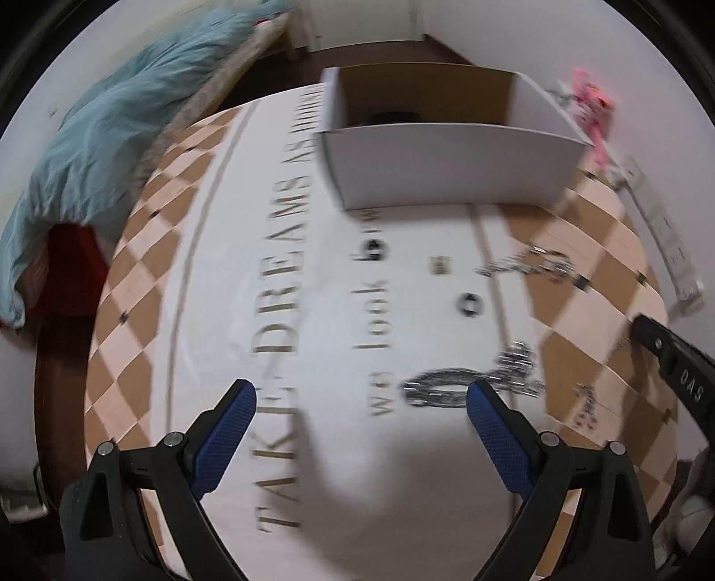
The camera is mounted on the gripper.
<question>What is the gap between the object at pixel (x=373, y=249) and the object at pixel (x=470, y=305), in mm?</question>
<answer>~55 mm</answer>
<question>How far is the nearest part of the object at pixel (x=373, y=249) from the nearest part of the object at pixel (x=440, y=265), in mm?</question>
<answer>~31 mm</answer>
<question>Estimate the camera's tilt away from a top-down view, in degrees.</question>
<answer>~25°</answer>
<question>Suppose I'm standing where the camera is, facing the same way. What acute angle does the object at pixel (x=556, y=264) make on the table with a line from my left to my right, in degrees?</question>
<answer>~4°</answer>
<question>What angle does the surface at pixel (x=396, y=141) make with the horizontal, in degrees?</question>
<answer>~88°</answer>
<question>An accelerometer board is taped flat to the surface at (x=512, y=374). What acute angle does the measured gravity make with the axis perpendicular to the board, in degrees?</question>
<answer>~0°</answer>
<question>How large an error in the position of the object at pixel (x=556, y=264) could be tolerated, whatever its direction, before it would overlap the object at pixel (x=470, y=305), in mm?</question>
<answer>~16 mm</answer>
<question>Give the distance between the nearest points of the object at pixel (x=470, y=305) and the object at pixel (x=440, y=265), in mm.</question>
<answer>~17 mm</answer>
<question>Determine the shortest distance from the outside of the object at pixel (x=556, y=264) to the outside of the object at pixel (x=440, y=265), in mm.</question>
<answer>~18 mm</answer>
